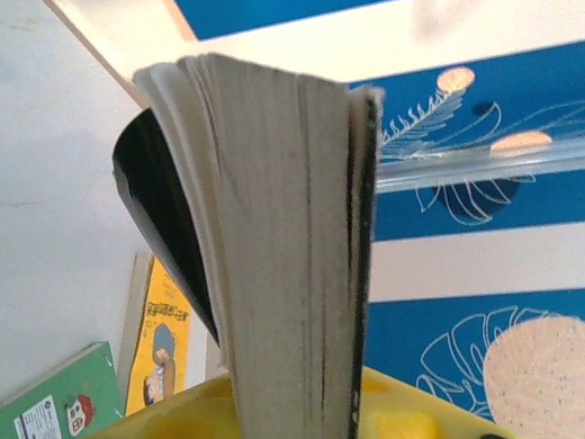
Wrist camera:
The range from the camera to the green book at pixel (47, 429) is 38.5cm.
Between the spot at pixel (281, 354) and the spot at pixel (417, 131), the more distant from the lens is the spot at pixel (417, 131).
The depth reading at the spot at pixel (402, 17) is 51.1cm.
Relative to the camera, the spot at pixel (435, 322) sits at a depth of 75.0cm.
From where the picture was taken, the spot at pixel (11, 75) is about 41.1cm away.
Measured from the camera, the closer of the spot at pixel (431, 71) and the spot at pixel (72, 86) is the spot at pixel (72, 86).
